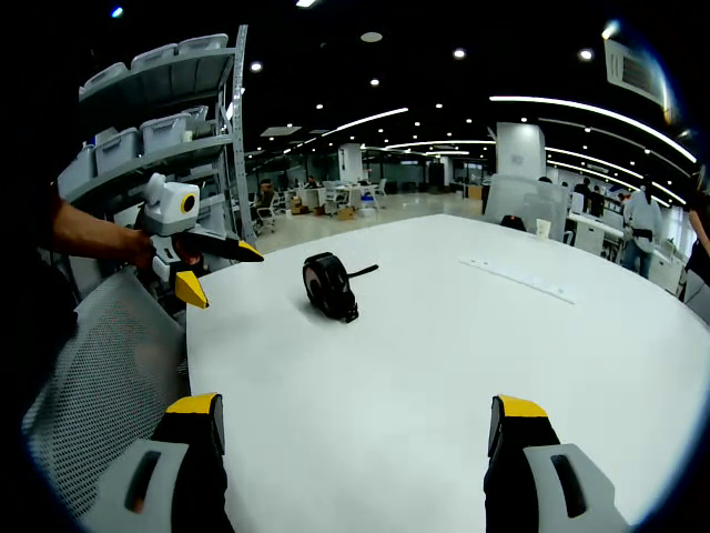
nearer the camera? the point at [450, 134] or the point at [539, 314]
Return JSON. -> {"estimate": "point at [539, 314]"}
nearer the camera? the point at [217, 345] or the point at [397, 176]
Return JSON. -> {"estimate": "point at [217, 345]"}
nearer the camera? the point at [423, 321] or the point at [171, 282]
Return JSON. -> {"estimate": "point at [171, 282]"}
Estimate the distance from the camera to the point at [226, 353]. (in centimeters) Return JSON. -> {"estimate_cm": 27.7}
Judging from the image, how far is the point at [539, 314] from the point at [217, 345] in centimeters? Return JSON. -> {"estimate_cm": 50.8}
